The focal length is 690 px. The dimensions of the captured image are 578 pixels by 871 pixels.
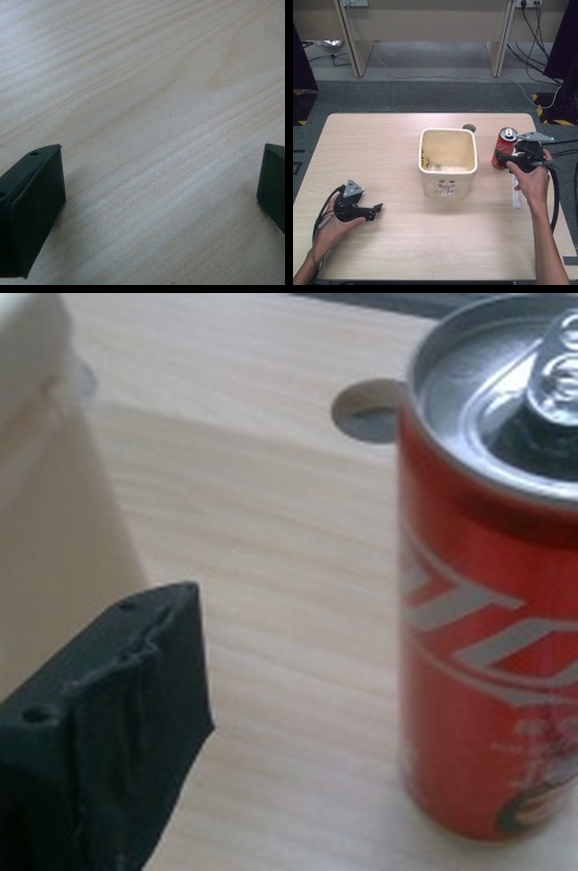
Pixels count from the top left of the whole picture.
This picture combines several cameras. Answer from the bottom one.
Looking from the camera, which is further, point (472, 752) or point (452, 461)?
point (472, 752)

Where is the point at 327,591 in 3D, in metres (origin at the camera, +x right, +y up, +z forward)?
(0.016, -0.004, 0.267)

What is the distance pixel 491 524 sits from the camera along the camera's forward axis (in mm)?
100

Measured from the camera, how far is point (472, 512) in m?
0.100

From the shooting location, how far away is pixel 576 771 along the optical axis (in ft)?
0.547

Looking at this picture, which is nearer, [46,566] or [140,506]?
[46,566]

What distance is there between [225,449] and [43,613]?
0.173 meters

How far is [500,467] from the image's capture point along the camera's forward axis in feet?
0.316

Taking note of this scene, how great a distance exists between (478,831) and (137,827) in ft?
0.476

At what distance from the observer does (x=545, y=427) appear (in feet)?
0.325

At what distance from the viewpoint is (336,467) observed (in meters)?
0.308

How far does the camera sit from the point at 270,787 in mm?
224

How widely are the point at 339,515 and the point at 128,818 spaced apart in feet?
0.732

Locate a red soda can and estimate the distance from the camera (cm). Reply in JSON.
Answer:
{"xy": [554, 582], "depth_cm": 10.3}

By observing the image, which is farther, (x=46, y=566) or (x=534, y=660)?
(x=46, y=566)

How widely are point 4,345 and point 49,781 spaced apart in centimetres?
9.5

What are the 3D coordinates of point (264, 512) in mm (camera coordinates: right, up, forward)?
(-10, 30, 296)

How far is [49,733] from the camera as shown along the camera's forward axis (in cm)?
6.6
